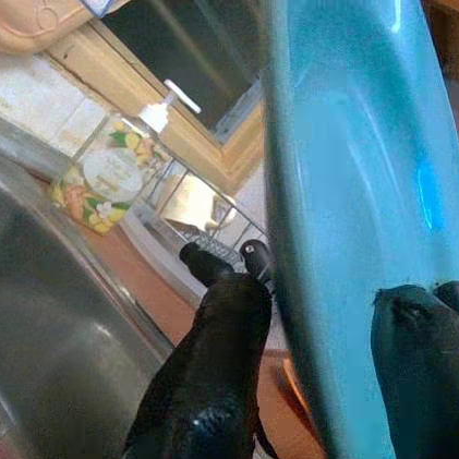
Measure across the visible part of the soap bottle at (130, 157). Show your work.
Real size ≈ 7.4 cm
Edges: (97, 130), (153, 176)
Size in pixels = sqrt((153 - 97)^2 + (176 - 130)^2) = 72 px
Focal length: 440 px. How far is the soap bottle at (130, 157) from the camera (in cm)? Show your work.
Depth = focal length * real size / size in pixels = 440 * 7.4 / 72 = 45.2 cm
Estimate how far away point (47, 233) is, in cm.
39.6
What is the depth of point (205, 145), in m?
0.79
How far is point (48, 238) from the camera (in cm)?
39.5
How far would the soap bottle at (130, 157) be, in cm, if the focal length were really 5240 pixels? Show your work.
Depth = focal length * real size / size in pixels = 5240 * 7.4 / 72 = 538.6 cm
